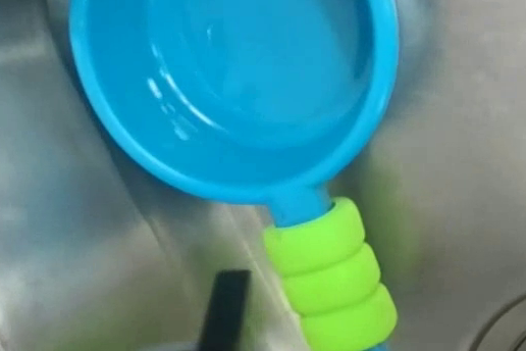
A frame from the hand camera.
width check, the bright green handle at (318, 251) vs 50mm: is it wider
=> no
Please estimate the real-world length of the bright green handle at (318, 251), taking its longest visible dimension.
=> roughly 52mm
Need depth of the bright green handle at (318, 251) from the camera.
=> roughly 267mm
